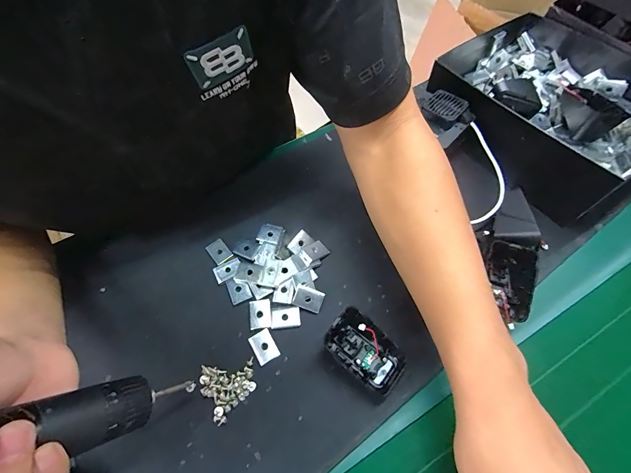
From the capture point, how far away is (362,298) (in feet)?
1.062

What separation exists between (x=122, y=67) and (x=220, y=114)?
8.2cm

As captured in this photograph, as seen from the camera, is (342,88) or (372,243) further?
(372,243)

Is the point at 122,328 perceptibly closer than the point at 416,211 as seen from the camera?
No

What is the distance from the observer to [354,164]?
0.293m

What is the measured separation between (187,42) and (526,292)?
0.345 metres

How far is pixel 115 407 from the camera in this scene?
0.199 m

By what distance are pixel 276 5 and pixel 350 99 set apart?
0.253ft

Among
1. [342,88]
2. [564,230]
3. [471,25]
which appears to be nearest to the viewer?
[342,88]

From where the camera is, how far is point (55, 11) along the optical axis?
0.494ft

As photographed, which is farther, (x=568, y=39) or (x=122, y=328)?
(x=568, y=39)

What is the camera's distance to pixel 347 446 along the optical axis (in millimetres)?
266

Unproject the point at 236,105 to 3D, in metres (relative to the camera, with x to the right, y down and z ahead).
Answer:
(-0.066, -0.109, 0.263)

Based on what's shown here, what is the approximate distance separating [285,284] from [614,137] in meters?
0.422

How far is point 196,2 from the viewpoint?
177 mm

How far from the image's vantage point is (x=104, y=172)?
24.5 cm

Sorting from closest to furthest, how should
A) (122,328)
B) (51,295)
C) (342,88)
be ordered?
(342,88), (51,295), (122,328)

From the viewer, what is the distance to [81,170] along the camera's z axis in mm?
232

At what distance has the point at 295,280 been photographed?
0.323 metres

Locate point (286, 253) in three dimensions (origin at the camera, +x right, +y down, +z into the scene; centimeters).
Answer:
(-3.1, 1.7, 33.9)

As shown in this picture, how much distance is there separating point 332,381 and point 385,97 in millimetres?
243

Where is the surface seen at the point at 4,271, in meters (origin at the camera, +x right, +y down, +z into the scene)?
(-0.246, 0.027, 0.251)

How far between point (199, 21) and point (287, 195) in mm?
210
